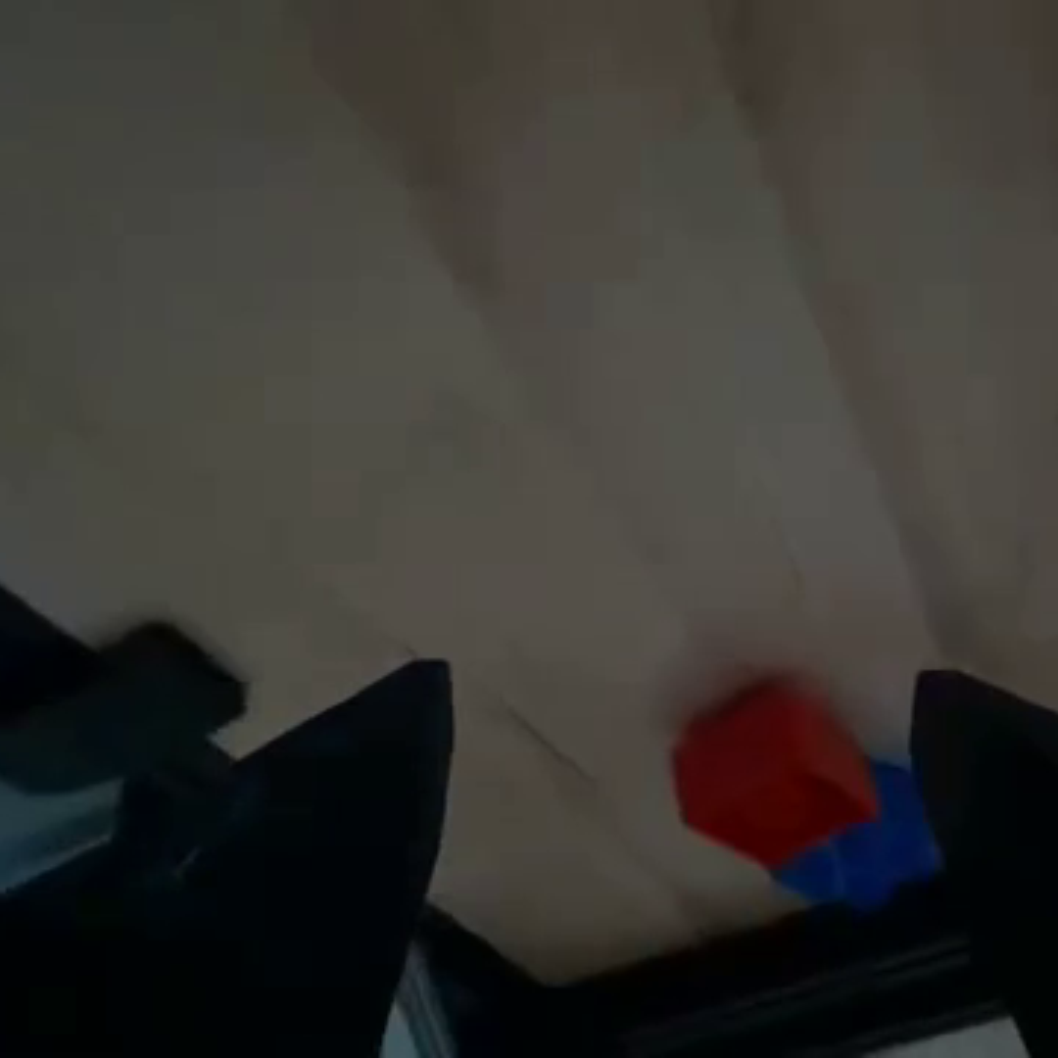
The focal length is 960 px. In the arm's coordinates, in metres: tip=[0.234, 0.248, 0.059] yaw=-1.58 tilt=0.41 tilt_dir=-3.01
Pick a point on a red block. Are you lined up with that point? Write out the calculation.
Red block: at (765, 768)
Spot straight below the gripper: (647, 375)
Error right in the picture ~ 0.027 m
Error up in the picture ~ -0.087 m
Picture right, in the arm's axes = (cos(yaw), sin(yaw)) = (cos(-1.58), sin(-1.58)) = (-0.009, -1.000)
Picture up, in the arm's axes = (-sin(yaw), cos(yaw)) = (1.000, -0.009)
Move = error right * picture right + error up * picture up = 0.027 * (-0.009, -1.000) + (-0.087) * (1.000, -0.009) = (-0.087, -0.026) m
Target = tip + move = (0.234, 0.248) + (-0.087, -0.026) = (0.147, 0.222) m
Length of the move = sqrt((-0.087)**2 + (-0.026)**2) = 0.091 m
Lined up (within 0.02 m)? 0.091 >= 0.02, so no
